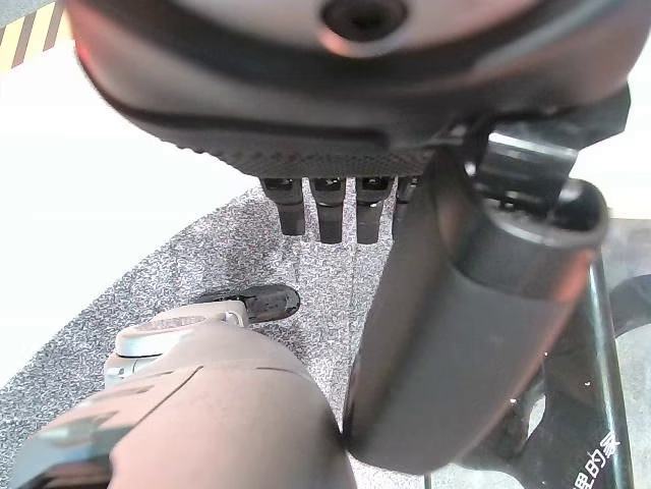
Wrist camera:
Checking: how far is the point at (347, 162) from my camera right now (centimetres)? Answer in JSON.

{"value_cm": 7.3}

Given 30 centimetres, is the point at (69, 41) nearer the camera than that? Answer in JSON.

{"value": false}

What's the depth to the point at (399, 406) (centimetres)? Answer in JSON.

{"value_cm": 7.8}

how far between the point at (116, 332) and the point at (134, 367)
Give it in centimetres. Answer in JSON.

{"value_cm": 39.6}

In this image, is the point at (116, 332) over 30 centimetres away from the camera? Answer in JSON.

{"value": true}

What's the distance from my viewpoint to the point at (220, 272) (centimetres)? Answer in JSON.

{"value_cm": 55.5}

